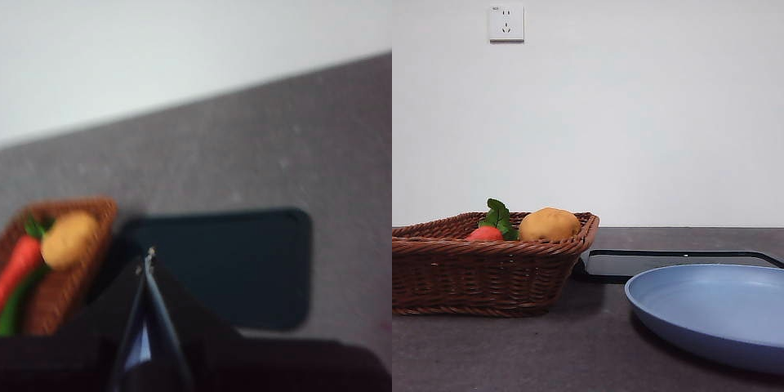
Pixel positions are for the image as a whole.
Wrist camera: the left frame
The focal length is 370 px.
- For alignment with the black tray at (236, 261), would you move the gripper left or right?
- right
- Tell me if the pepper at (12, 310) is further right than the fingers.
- no
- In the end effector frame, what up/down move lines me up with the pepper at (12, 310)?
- down by 23.4 centimetres
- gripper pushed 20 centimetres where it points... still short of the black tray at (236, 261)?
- yes
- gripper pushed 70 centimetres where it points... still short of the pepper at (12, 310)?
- no
